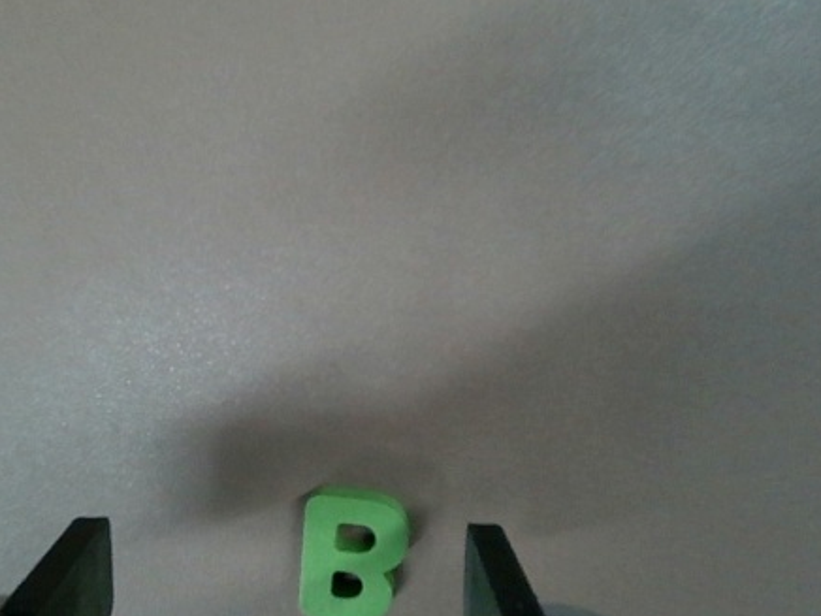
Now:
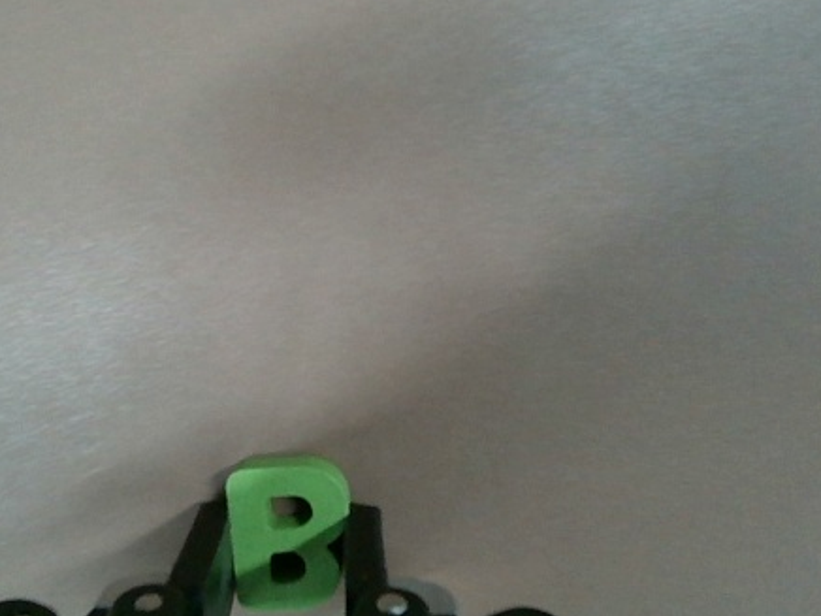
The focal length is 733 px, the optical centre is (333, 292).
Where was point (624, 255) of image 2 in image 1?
[689, 293]
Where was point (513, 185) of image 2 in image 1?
[583, 234]
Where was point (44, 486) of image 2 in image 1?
[185, 498]
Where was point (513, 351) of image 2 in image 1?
[587, 381]
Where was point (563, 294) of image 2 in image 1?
[633, 330]
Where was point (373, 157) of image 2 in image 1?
[457, 214]
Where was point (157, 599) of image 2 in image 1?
on the gripper
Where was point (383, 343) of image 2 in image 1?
[470, 376]
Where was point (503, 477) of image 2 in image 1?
[582, 494]
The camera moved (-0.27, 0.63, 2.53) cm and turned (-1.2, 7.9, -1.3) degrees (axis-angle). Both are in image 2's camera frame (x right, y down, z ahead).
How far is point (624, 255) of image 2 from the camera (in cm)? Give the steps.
Match in image 1: (689, 293)
Lens distortion: small
Corrected for the turn = (689, 293) rotated by (1.2, -7.9, 1.3) degrees = (571, 285)
Disparity in x = 571 − 624 = -53 px
Pixels from centre = 571 − 333 = 238 px
Depth = (focal length × move right − pixels from centre × move ahead) / disparity = (733 × (-0.27) − 238 × 2.53) / (-53) = (-197.91 − 602.14) / (-53) = -800.05 / (-53) = 15.1 cm
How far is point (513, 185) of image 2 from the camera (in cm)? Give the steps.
Match in image 1: (583, 234)
Lens distortion: small
Corrected for the turn = (583, 234) rotated by (1.2, -7.9, 1.3) degrees = (476, 225)
Disparity in y = 225 − 185 = 40 px
Pixels from centre = 225 − 292 = -67 px
Depth = (focal length × move down − pixels from centre × move ahead) / disparity = (733 × 0.63 − (-67) × 2.53) / 40 = (461.79 − (-169.51)) / 40 = 631.3 / 40 = 15.8 cm
